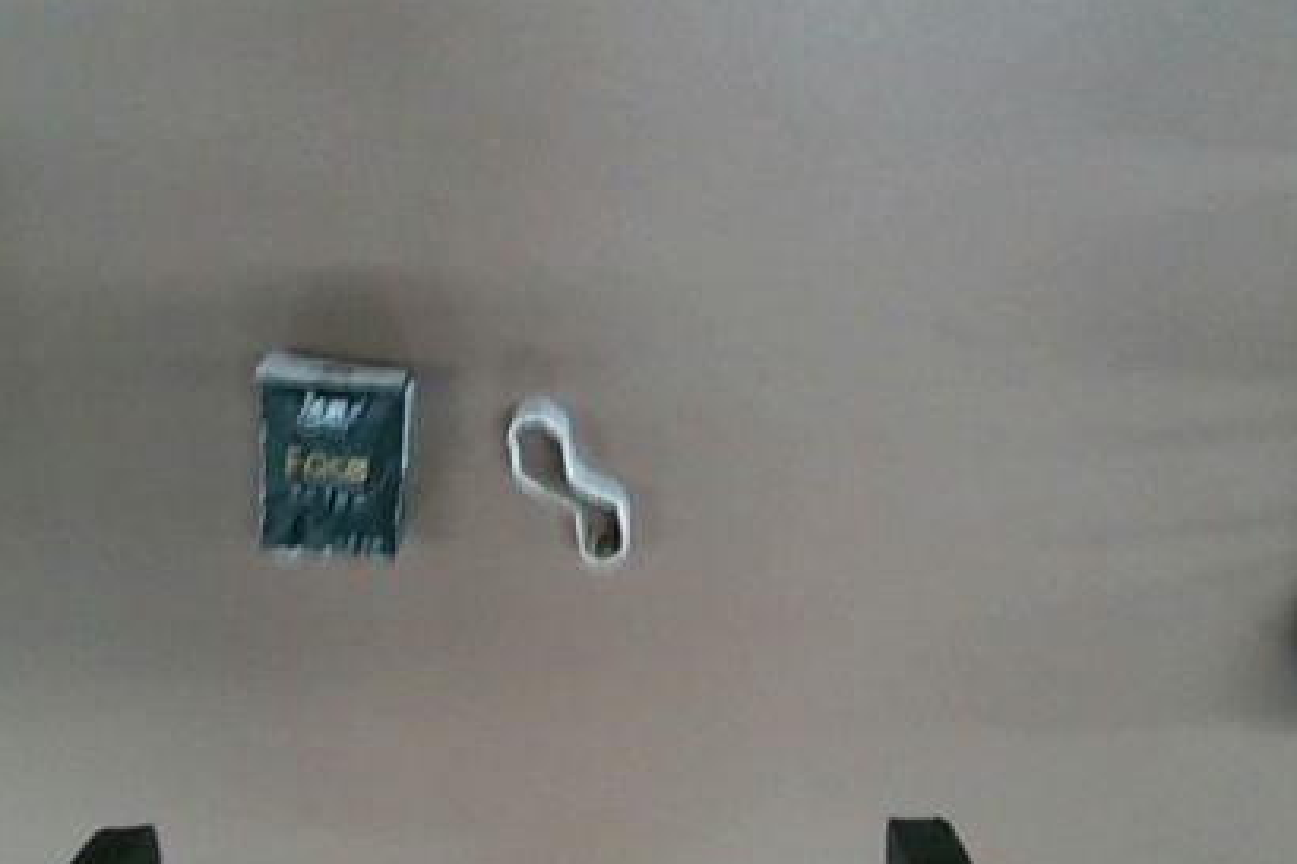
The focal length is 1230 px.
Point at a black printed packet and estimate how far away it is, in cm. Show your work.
Location: (336, 416)
Edges: (330, 557), (336, 360)
Size in the image = √((336 - 330)² + (557 - 360)²) = 197 px
Actual size ≈ 7.3 cm
Distance from the camera = focal length · actual size / size in the image = 1230 · 7.3 / 197 = 45.6 cm
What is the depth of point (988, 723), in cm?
51.3
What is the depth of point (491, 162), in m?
0.433
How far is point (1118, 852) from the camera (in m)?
0.537
